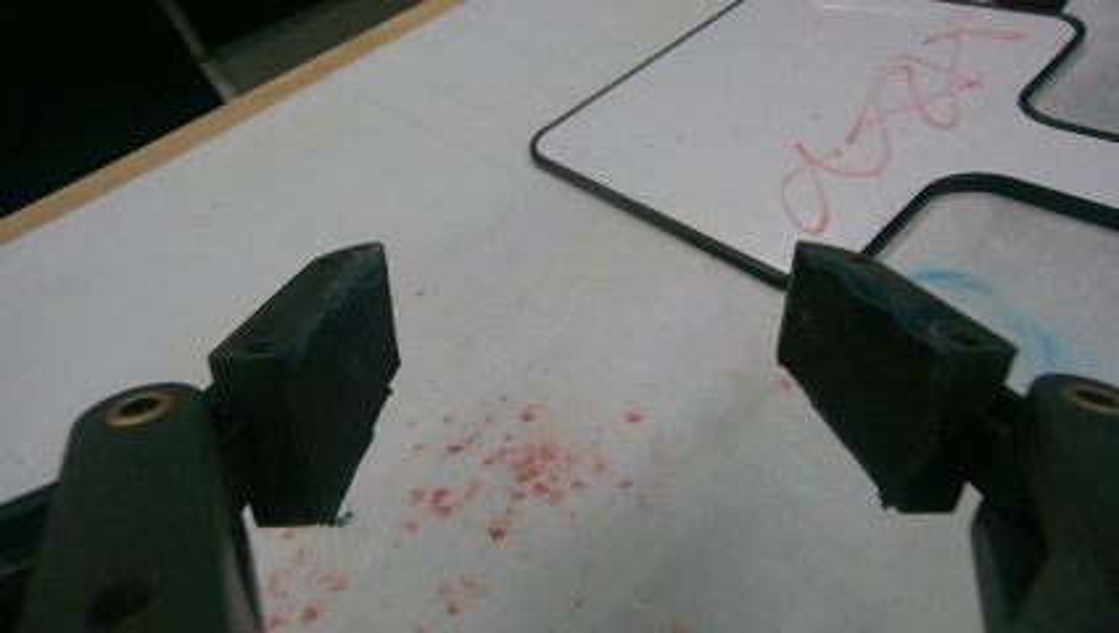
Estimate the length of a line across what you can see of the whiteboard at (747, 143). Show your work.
True size ≈ 19.0 cm
Opposite edges: (571, 180), (1039, 84)
Size in the image = √((1039 − 571)² + (180 − 84)²) = 478 px
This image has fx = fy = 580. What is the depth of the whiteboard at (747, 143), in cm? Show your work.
Depth = focal length × true size ÷ size in the image = 580 × 19.0 ÷ 478 = 23.1 cm
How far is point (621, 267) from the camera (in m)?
0.21
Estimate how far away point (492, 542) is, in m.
0.16
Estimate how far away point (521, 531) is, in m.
0.16
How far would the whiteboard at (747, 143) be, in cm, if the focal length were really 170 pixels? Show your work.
Depth = focal length × true size ÷ size in the image = 170 × 19.0 ÷ 478 = 6.8 cm
